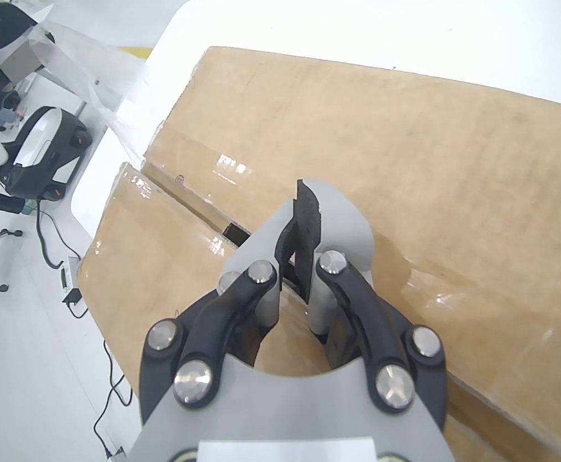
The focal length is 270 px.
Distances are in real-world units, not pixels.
(1) Now find how far the spot at pixel x=24, y=233 is from the spot at pixel x=243, y=299. No need to be exact.
Solution: Around 288 cm
(2) Is the camera more than 20 cm away from the spot at pixel x=368, y=109?
Solution: No
(3) Depth of the spot at pixel x=243, y=299 from the viewer? No need to be exact.
Solution: Around 8 cm
(4) distance from camera to the spot at pixel x=24, y=233? No need to be exact.
Solution: Around 215 cm
(5) how far away is the spot at pixel x=548, y=304 from the camera in this shot
No need to be exact.
Solution: Around 9 cm
(6) Give the 3D distance separating the spot at pixel x=430, y=290 and the spot at pixel x=548, y=304. No need to be exact.
Solution: Around 4 cm
(7) Depth to the spot at pixel x=430, y=290, please. No need to be exact.
Solution: Around 11 cm
